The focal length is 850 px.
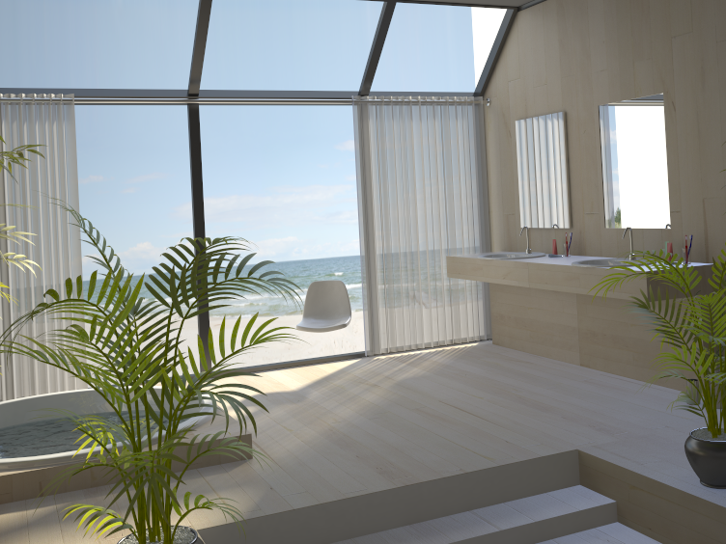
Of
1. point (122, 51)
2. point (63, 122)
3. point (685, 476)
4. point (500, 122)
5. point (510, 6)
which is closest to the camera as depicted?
point (685, 476)

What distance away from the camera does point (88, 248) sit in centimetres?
1599

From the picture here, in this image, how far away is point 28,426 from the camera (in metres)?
5.31

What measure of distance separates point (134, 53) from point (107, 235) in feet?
11.4

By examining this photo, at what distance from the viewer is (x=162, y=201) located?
1640cm

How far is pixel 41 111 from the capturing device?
19.2ft

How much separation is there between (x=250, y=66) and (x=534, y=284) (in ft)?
39.5

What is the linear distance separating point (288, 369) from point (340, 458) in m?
2.42

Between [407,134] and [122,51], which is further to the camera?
[122,51]

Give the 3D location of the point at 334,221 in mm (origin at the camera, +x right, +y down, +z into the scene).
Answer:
(-567, -1018, 17132)

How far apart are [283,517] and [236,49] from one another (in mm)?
14154

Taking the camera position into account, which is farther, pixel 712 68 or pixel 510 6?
pixel 510 6

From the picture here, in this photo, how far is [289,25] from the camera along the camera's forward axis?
16719mm

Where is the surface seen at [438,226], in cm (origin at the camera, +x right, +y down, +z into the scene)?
(63, -38, 707)

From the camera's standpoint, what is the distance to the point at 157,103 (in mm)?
6245

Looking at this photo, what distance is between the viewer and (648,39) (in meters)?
5.32

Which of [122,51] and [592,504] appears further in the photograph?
[122,51]

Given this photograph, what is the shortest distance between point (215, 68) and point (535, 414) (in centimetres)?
1311

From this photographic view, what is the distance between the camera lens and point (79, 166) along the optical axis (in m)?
15.8

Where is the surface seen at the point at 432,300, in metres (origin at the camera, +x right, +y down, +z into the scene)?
(0.58, 0.23, 7.09)

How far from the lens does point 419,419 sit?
16.3 ft

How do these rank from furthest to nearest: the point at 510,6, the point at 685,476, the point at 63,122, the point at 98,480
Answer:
the point at 510,6 → the point at 63,122 → the point at 98,480 → the point at 685,476

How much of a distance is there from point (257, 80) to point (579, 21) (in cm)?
1151
